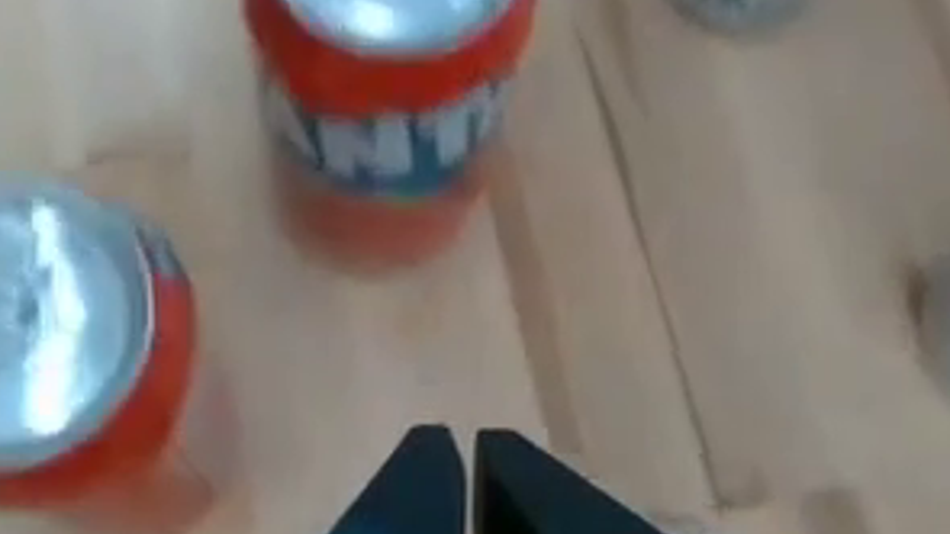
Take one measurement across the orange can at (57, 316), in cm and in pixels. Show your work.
Actual size ≈ 5.8 cm
Edge pixels: (12, 505), (87, 196)
Apparent size = √((87 − 12)² + (505 − 196)²) = 318 px
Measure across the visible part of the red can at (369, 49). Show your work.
Actual size ≈ 5.9 cm
Edge pixels: (262, 70), (534, 19)
Apparent size = √((534 − 262)² + (70 − 19)²) = 277 px
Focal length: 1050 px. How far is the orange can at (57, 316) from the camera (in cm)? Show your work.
Distance from the camera = focal length × actual size / apparent size = 1050 × 5.8 / 318 = 19.2 cm
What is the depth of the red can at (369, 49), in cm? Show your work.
Distance from the camera = focal length × actual size / apparent size = 1050 × 5.9 / 277 = 22.4 cm
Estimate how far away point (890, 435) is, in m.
0.312
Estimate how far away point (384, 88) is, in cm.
21.6
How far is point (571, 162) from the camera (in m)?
0.336
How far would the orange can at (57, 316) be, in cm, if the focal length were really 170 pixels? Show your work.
Distance from the camera = focal length × actual size / apparent size = 170 × 5.8 / 318 = 3.1 cm
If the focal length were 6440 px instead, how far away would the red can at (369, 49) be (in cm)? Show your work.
Distance from the camera = focal length × actual size / apparent size = 6440 × 5.9 / 277 = 137.2 cm
